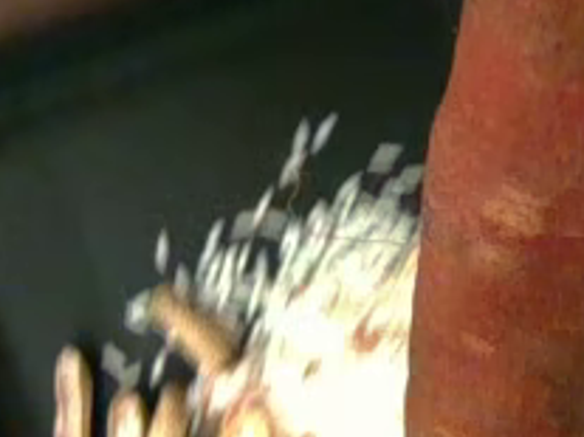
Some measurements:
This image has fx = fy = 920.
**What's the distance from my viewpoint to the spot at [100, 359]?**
26.6 cm

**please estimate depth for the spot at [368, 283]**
24.9 cm

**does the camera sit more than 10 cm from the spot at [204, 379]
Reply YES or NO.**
YES

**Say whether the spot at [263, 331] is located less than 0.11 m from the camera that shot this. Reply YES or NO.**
NO

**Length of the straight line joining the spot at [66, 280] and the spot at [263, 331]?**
5.3 cm

